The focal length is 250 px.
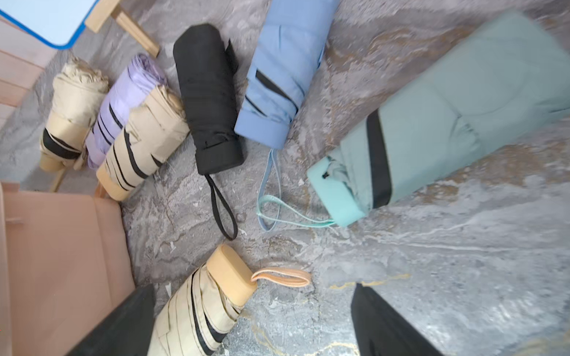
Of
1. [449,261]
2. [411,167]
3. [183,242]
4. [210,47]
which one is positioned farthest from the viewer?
[183,242]

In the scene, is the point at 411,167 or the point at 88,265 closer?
the point at 411,167

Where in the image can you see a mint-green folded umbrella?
(451, 114)

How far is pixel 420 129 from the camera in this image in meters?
0.176

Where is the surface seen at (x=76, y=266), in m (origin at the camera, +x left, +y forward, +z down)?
(0.224, 0.244, 0.089)

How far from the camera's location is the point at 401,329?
78 millimetres

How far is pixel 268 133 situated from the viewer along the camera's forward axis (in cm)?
22.9

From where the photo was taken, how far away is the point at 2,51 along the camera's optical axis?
408 mm

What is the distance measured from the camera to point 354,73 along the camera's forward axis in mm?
230

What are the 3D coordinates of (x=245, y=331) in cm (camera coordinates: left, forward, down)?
(4.2, 25.6, 14.4)

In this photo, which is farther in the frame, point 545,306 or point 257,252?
point 257,252

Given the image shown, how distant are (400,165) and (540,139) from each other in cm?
9.5

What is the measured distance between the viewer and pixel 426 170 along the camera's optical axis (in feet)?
0.590

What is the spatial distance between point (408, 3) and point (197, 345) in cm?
34.4

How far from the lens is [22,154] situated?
459 mm

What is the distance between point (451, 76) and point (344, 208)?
0.110m

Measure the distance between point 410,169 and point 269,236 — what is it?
13.9cm

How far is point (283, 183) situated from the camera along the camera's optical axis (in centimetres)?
24.9
